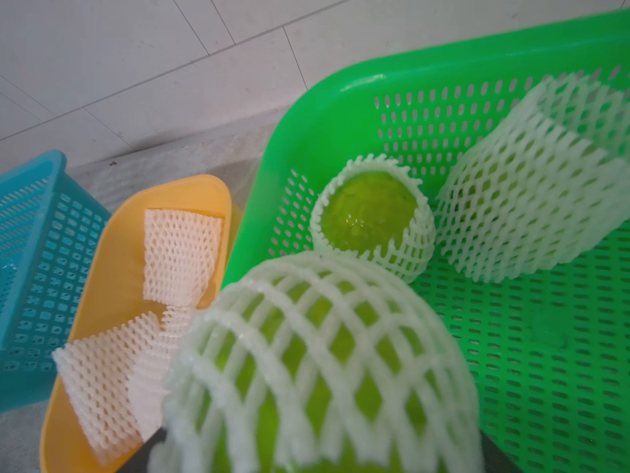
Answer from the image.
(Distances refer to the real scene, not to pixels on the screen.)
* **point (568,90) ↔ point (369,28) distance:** 0.210m.
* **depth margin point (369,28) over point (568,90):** 0.147m.
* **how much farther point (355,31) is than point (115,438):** 0.069m.
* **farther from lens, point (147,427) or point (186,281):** Point (186,281).
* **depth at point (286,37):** 0.297m.
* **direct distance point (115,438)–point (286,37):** 0.393m.
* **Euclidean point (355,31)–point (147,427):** 0.394m.
